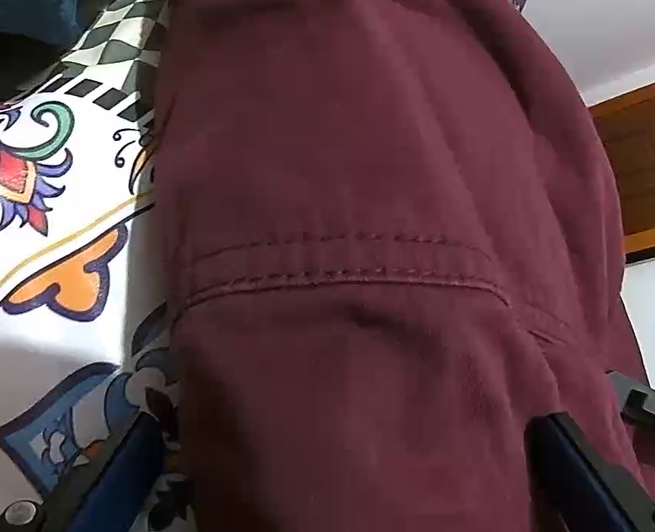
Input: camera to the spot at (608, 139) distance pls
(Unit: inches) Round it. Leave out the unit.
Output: 70
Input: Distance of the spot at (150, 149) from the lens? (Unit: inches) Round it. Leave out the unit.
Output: 5
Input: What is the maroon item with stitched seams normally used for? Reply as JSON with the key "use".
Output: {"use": "wearing as clothing"}
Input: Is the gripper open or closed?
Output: The gripper is open, with its two fingers spread apart.
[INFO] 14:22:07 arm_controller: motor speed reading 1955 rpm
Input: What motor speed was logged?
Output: The logged motor speed was 1955 rpm.
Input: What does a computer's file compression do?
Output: Makes files take up less space
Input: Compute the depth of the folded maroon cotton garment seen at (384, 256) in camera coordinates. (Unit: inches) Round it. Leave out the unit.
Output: 4
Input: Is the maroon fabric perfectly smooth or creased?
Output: Slightly creased
